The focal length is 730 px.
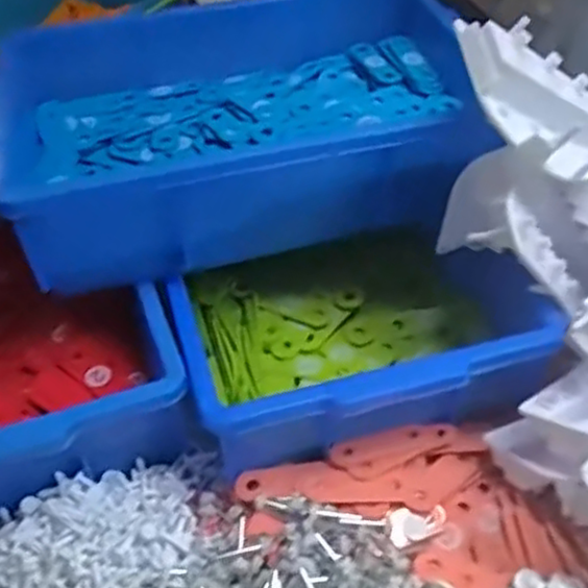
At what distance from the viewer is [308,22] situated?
66.1cm

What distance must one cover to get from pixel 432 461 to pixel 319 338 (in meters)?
0.139

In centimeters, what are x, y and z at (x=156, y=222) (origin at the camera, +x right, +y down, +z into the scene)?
(-9.1, -4.8, 49.0)

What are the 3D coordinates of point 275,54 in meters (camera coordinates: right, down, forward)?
(-0.017, -0.221, 0.673)

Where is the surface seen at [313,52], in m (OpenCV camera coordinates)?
(0.018, -0.224, 0.677)

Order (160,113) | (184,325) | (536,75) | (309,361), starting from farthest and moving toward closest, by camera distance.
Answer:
1. (160,113)
2. (309,361)
3. (184,325)
4. (536,75)

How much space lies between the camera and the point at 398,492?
476 mm

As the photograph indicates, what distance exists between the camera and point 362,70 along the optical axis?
65.4 cm

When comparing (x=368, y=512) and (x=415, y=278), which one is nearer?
(x=368, y=512)

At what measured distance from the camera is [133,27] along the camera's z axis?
631 millimetres

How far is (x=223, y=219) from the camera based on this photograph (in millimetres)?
503

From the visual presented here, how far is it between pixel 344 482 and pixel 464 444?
0.090 m

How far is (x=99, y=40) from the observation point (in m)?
0.621

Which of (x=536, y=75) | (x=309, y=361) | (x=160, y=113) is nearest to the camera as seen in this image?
(x=536, y=75)

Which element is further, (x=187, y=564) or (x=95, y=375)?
(x=95, y=375)

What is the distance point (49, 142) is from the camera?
2.008 feet

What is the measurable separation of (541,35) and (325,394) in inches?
12.34

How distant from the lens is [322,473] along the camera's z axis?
490 mm

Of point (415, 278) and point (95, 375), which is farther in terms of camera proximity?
point (415, 278)

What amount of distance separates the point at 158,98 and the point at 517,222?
365 millimetres

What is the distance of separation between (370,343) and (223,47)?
0.303 meters

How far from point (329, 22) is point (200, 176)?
274mm

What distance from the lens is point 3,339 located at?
1.938 feet
